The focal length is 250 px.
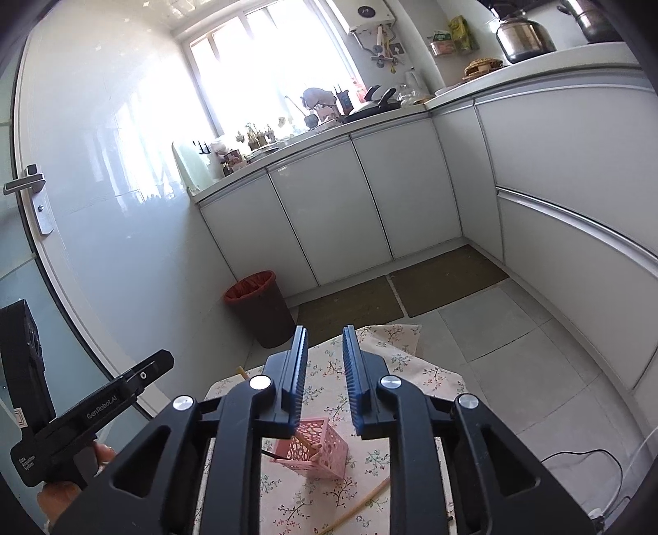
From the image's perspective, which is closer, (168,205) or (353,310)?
(168,205)

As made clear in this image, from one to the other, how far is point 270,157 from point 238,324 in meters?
0.789

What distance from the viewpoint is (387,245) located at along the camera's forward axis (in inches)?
47.94

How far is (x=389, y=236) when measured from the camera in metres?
1.195

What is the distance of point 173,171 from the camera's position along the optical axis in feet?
3.209

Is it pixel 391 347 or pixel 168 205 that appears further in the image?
pixel 168 205

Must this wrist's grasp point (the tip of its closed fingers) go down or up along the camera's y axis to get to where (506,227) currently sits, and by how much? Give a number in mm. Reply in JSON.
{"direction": "up", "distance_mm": 196}

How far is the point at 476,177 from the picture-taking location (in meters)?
0.812

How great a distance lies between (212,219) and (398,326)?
3.281 feet

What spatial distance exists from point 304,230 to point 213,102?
51.54 inches

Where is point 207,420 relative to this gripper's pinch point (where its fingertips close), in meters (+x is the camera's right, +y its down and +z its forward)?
(-0.035, 0.006, -0.071)

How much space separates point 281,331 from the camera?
1.128m

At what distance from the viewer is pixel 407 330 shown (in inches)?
24.20

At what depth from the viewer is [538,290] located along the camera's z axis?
0.629 m

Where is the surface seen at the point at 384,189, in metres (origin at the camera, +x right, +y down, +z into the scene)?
(0.269, -0.374, 1.091)

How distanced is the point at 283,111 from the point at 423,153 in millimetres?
1038

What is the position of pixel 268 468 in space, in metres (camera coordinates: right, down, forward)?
(-0.103, 0.354, 0.349)

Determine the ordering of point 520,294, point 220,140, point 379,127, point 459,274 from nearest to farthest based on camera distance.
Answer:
point 520,294 < point 379,127 < point 459,274 < point 220,140

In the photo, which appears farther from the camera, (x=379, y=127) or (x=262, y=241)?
(x=262, y=241)

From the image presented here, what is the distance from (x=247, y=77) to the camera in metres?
1.367

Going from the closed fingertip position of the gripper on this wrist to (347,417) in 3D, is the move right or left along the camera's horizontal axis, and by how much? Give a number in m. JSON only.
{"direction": "right", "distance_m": 0.040}

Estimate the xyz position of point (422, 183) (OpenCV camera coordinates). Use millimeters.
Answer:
(451, -412, 1070)

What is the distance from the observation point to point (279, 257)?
48.91 inches

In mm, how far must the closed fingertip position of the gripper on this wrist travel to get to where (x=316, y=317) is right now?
1106

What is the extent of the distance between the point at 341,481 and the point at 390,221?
1.071m

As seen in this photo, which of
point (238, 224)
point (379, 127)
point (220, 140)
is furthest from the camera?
point (220, 140)

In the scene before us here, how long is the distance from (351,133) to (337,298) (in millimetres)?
800
